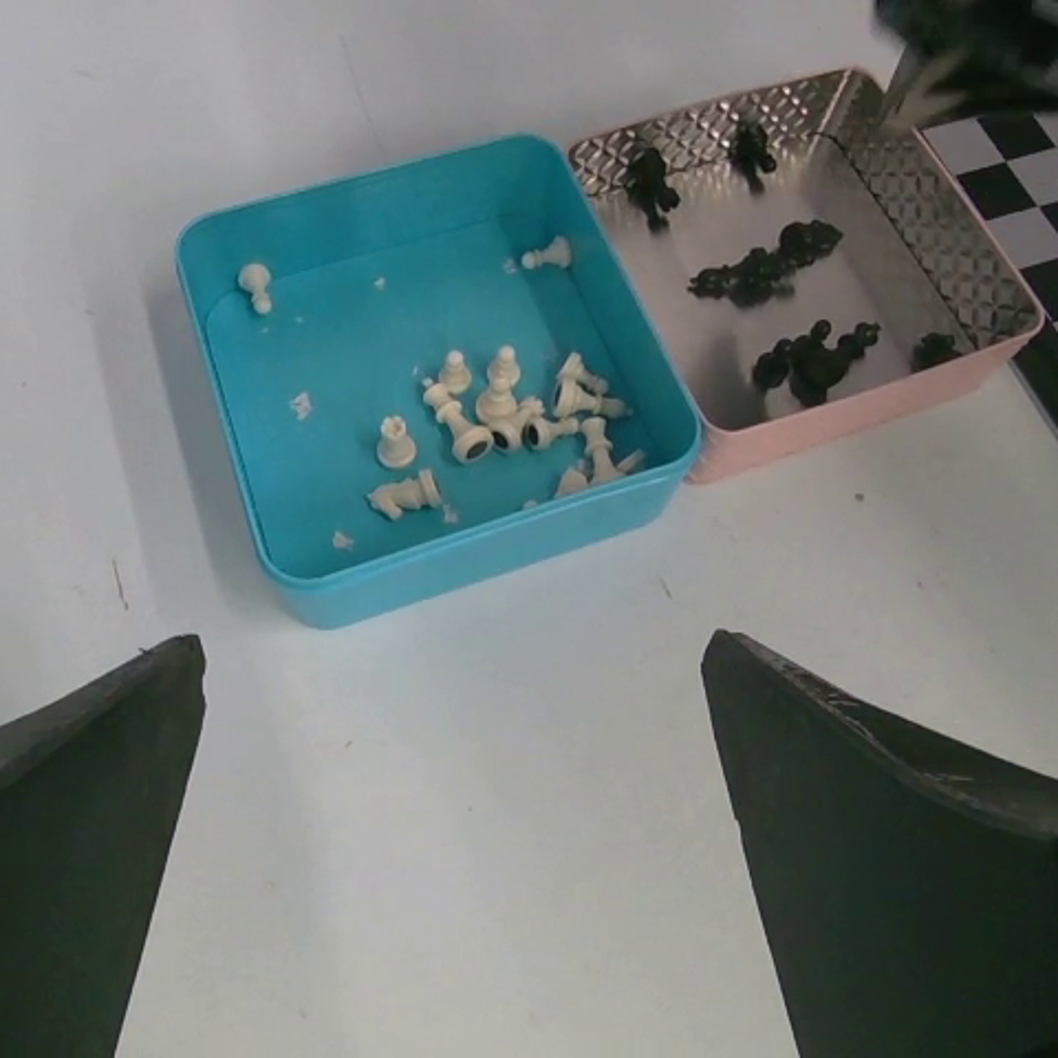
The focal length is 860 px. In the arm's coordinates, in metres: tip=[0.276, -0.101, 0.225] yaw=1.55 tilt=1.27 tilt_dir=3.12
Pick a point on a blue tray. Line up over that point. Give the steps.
Blue tray: at (393, 263)
Where the gripper would land: (458, 780)
Offset right in the picture ≈ -0.032 m
Offset up in the picture ≈ 0.252 m
Picture right, in the arm's axes = (cos(yaw), sin(yaw)) = (cos(1.55), sin(1.55)) = (0.021, 1.000)
Picture up, in the arm's axes = (-sin(yaw), cos(yaw)) = (-1.000, 0.021)
Move = offset right * picture right + offset up * picture up = -0.032 * (0.021, 1.000) + 0.252 * (-1.000, 0.021) = (-0.253, -0.027) m
New position = tip + move = (0.276, -0.101) + (-0.253, -0.027) = (0.023, -0.128) m
Length of the move = sqrt((-0.253)^2 + (-0.027)^2) = 0.254 m
Lined up to begin with (within 0.02 m)? 0.254 >= 0.02, so no
